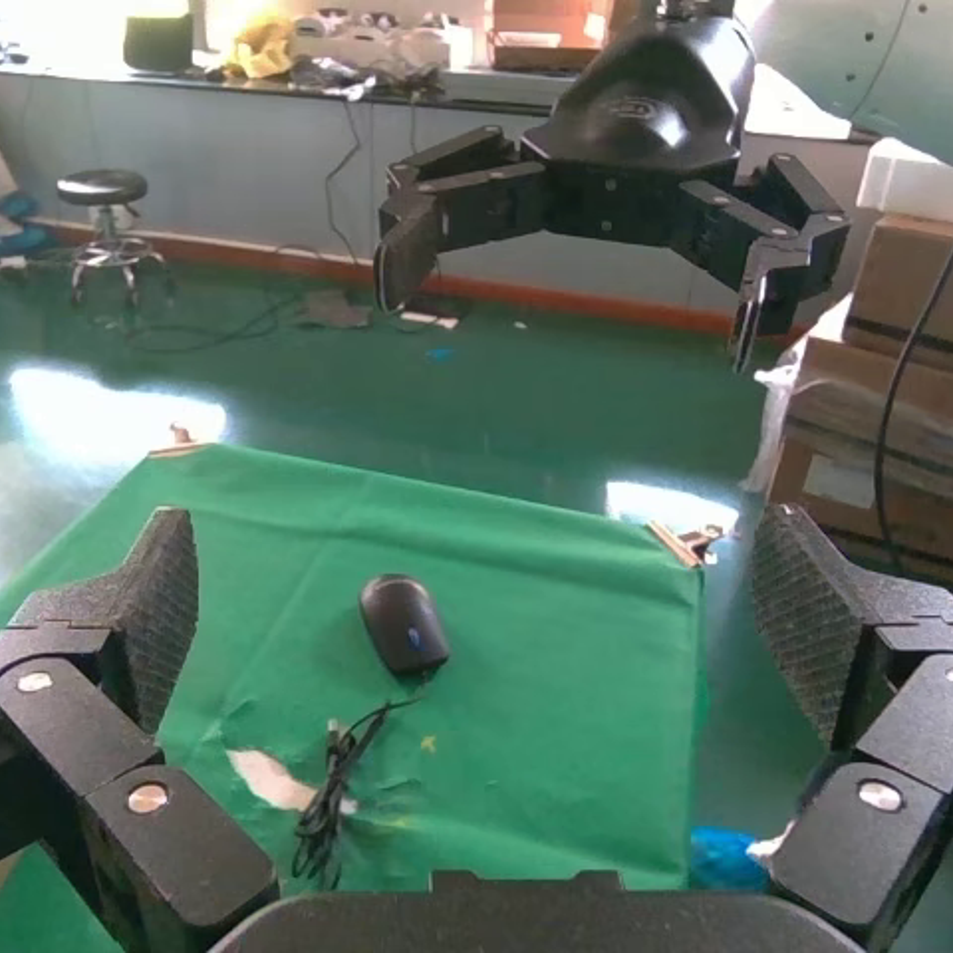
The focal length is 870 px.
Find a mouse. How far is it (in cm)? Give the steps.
Location: (400, 614)
Endpoints: (386, 575), (419, 673)
Size in pixels = √((419 − 386)² + (673 − 575)²) = 103 px
Real size ≈ 8.9 cm
Depth = focal length × real size ÷ size in pixels = 870 × 8.9 ÷ 103 = 75.2 cm
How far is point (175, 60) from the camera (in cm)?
264.5
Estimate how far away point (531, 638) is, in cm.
74.5
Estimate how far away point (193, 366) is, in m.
2.371
